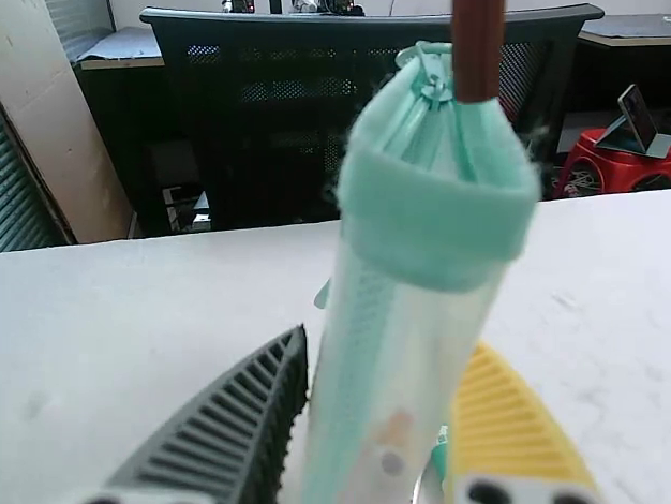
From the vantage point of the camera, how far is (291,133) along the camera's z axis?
546mm

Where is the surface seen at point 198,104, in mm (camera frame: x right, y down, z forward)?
(-147, -159, 523)

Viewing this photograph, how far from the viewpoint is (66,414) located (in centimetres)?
29.2

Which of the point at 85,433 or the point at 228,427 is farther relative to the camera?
the point at 85,433

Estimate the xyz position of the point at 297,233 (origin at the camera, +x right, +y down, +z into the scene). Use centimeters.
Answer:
(-3.7, -1.8, 47.1)

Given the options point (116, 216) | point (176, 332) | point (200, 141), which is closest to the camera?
point (176, 332)

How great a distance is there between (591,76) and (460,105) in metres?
2.23

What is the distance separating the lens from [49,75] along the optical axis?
3.212ft

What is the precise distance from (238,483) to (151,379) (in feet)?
0.85

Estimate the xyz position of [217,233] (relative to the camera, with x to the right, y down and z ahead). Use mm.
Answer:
(-115, -18, 471)

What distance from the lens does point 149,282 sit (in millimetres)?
405

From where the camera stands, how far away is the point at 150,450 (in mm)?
87

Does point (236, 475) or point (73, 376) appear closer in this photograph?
point (236, 475)

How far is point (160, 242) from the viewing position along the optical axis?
457 millimetres

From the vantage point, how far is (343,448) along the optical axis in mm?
105

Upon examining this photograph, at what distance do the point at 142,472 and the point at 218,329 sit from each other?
27.8 cm

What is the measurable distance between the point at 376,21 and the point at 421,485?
0.38 m

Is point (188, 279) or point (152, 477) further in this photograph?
point (188, 279)

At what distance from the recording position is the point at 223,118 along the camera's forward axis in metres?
0.54

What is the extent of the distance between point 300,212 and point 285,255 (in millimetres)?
199

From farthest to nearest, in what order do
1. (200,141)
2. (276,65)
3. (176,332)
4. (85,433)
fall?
(200,141)
(276,65)
(176,332)
(85,433)

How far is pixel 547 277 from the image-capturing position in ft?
1.33

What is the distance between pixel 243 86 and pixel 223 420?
0.46 meters
